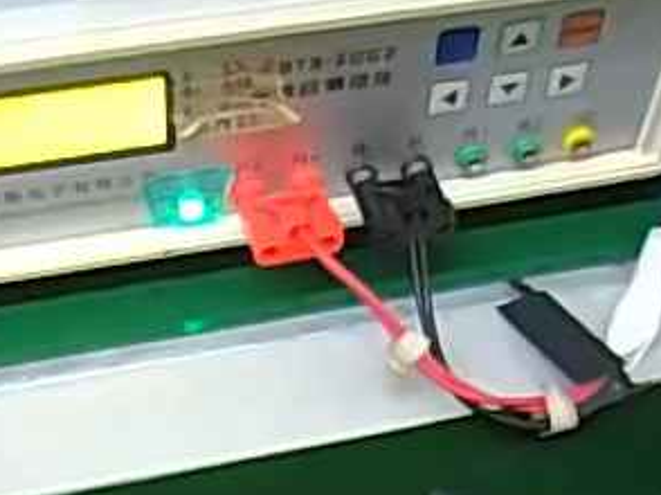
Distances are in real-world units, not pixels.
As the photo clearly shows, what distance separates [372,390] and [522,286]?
0.07 meters

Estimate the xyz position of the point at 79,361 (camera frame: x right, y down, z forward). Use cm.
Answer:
(-8.0, 3.6, 40.4)

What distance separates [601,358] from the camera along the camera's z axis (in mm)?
405

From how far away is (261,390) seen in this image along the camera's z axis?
1.293 ft

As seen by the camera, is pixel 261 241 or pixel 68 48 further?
pixel 261 241

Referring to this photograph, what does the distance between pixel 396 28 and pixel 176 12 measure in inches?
2.56

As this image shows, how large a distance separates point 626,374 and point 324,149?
11.7 centimetres

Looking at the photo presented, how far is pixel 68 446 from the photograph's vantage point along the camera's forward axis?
37.9 cm

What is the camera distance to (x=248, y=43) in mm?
372

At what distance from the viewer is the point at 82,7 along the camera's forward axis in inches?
14.28

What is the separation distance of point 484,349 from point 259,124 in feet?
0.33

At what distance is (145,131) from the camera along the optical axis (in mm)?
384

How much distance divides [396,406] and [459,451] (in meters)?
0.02

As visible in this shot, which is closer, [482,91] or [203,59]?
[203,59]

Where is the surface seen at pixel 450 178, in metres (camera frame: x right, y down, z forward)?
(0.040, -0.023, 0.432)

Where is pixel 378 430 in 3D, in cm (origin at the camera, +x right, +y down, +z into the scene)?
(1.5, 5.5, 38.7)

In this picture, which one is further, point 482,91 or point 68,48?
point 482,91

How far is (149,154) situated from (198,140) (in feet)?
0.05

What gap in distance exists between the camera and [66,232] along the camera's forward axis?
0.41 m

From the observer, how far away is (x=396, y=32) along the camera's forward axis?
1.262 feet

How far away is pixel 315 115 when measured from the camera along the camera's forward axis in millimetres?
406
